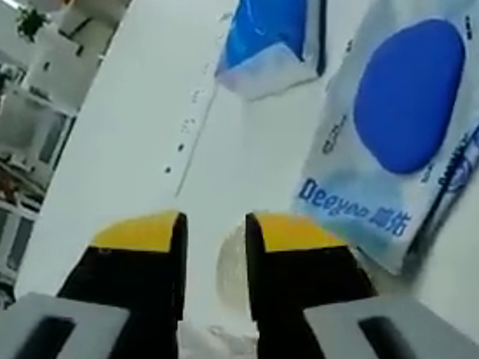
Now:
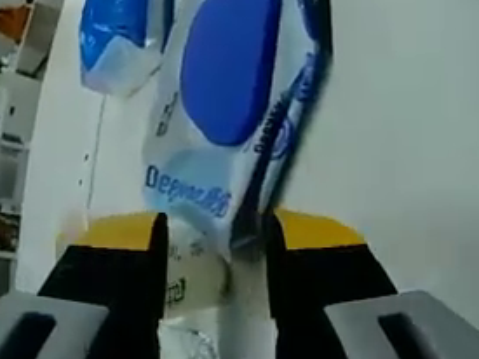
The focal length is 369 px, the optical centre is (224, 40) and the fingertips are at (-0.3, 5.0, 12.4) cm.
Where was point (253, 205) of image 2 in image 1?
[424, 229]
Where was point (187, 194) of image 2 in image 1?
[351, 211]
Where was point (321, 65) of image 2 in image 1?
out of view
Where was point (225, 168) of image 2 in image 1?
[396, 193]
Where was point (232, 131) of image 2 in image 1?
[406, 162]
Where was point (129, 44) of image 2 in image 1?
[289, 54]
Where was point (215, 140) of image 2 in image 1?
[388, 167]
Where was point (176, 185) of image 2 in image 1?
[334, 201]
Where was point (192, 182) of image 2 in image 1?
[355, 200]
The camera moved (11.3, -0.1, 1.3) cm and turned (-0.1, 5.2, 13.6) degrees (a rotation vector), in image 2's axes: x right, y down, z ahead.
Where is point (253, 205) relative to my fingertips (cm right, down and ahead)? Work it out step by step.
In image 1: (424, 229)
Lens distortion: too large to triangulate
Depth ≈ 17.7 cm
Right of the camera ≈ 1.5 cm
Down from the camera ≈ 8.5 cm
From the fingertips = (right, down, depth) − fingertips = (1.5, 8.5, 17.7) − (-0.3, 5.0, 12.4) = (1.8, 3.5, 5.3) cm
Between the fingers? no
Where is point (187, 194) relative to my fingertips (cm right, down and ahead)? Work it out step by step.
In image 1: (351, 211)
Lens distortion: too large to triangulate
Depth ≈ 21.3 cm
Right of the camera ≈ -2.3 cm
Down from the camera ≈ 9.5 cm
From the fingertips = (right, down, depth) − fingertips = (-2.3, 9.5, 21.3) − (-0.3, 5.0, 12.4) = (-2.0, 4.5, 8.9) cm
Between the fingers? no
